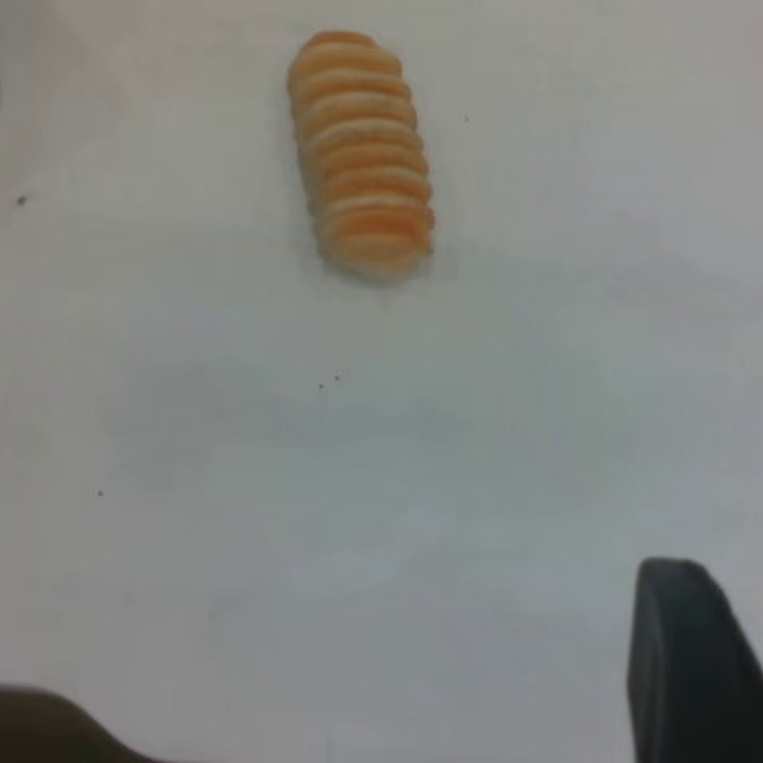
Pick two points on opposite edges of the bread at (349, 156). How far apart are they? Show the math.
Real size ≈ 6.3 cm
Edges: (301, 166), (421, 142)
Size in the image = √((421 - 301)² + (166 - 142)²) = 122 px
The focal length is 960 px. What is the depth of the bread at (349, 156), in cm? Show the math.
Distance = focal length · real size / size in the image = 960 · 6.3 / 122 = 49.6 cm
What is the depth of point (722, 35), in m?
0.585
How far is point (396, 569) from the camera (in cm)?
43.4
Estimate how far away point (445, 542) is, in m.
0.440
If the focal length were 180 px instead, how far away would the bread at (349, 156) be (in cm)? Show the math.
Distance = focal length · real size / size in the image = 180 · 6.3 / 122 = 9.3 cm
